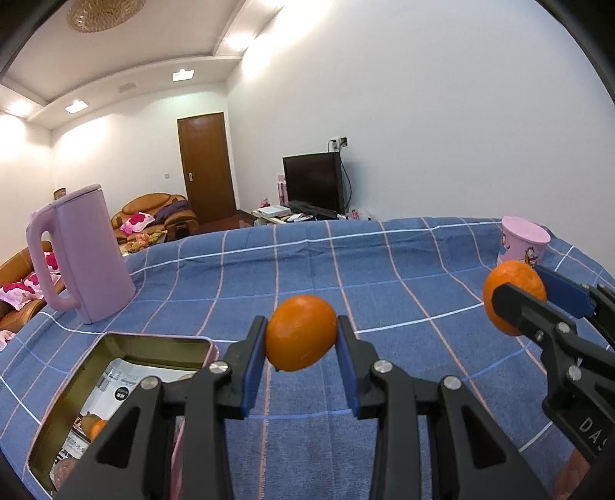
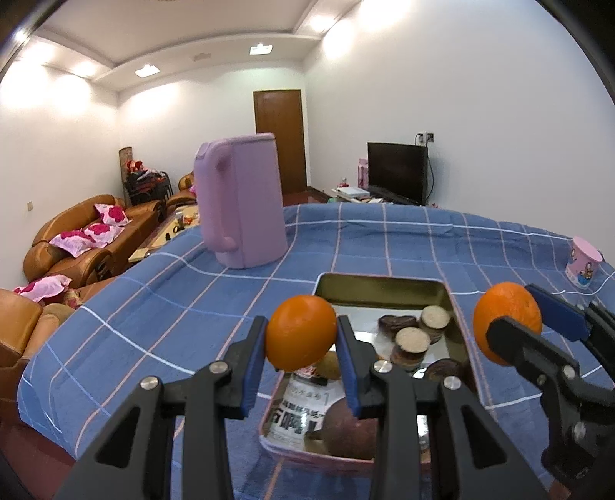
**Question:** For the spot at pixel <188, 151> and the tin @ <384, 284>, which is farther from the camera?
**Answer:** the spot at pixel <188, 151>

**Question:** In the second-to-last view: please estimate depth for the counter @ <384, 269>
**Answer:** 0.34 m

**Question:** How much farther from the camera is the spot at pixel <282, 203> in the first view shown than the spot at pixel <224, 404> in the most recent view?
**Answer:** 2.34 m

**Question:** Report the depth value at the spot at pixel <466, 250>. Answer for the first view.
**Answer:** 0.34 m

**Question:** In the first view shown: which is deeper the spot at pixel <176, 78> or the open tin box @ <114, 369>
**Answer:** the spot at pixel <176, 78>

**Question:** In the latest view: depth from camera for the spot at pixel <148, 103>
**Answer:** 2.82 m

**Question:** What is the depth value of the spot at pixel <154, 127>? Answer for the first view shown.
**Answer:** 2.98 m

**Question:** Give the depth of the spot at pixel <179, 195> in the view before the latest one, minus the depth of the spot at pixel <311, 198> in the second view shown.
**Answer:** -0.58 m

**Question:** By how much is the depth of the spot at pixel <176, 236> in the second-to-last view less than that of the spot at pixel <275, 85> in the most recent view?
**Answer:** 0.54 m

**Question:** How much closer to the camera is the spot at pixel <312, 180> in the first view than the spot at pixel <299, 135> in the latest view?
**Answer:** 2.19 m

